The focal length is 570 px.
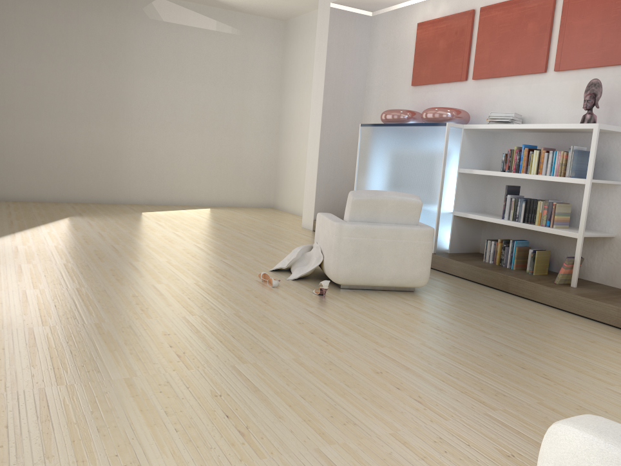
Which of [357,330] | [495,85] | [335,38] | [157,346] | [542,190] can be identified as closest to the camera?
[157,346]

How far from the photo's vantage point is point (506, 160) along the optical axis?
5.65m

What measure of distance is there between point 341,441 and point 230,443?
17.3 inches

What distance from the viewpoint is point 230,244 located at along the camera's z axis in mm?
6707

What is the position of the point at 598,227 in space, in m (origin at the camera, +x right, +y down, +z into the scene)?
(2.63, -0.05, 5.21)

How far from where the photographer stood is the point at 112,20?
31.2 feet

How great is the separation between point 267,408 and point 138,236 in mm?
4669

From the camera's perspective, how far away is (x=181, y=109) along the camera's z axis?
1026cm

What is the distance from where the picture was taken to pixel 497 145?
6259 mm

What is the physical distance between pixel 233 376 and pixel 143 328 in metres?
0.89

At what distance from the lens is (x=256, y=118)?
36.0 ft

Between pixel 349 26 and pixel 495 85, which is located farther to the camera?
pixel 349 26

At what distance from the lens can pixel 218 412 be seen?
2.44 metres

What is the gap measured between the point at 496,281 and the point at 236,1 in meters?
6.91

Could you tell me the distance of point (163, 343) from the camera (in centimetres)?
322

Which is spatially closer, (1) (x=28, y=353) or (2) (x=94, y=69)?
(1) (x=28, y=353)

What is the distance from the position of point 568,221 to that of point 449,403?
10.4 feet

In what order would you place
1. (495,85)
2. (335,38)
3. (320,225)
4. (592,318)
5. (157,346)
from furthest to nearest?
(335,38)
(495,85)
(320,225)
(592,318)
(157,346)

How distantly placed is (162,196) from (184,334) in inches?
288

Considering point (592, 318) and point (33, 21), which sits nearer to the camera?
point (592, 318)

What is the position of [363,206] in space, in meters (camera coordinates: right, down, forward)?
(0.44, -0.22, 4.80)

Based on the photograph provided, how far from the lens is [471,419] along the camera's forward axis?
8.38ft

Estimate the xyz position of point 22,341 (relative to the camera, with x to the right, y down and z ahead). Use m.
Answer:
(-1.55, 0.59, 3.09)
